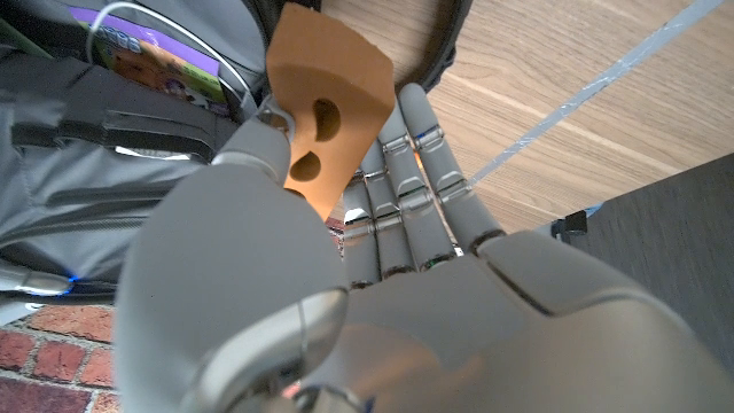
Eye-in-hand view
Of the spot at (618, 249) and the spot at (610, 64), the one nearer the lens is the spot at (610, 64).
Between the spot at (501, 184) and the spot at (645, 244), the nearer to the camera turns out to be the spot at (501, 184).
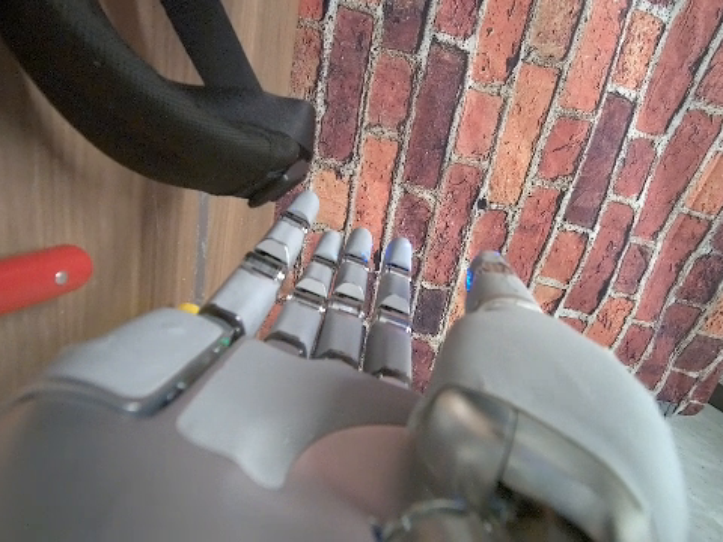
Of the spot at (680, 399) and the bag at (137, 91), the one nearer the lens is the bag at (137, 91).
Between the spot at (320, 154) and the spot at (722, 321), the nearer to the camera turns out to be the spot at (320, 154).
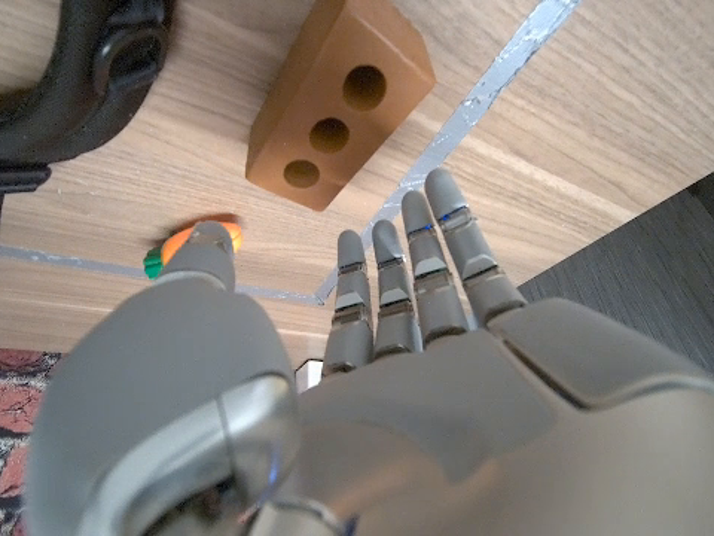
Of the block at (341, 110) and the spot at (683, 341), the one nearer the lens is the block at (341, 110).
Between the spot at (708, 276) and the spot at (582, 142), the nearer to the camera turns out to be the spot at (582, 142).
